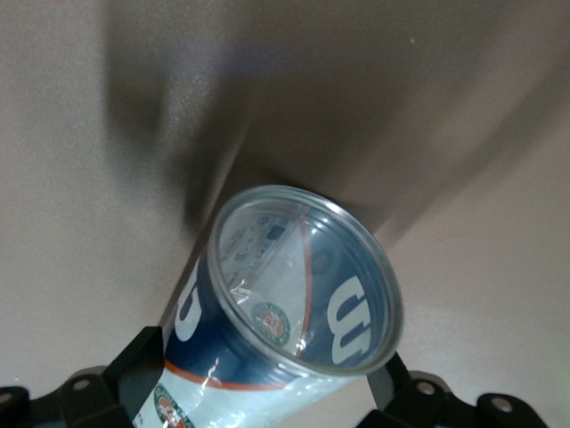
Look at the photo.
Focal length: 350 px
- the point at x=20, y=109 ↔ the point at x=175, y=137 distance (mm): 51
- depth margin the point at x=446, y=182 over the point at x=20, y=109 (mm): 27
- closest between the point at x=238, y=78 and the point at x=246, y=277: point at x=238, y=78
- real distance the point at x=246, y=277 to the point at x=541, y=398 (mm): 374
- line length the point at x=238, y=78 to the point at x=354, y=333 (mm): 105
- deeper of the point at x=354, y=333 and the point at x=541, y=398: point at x=541, y=398
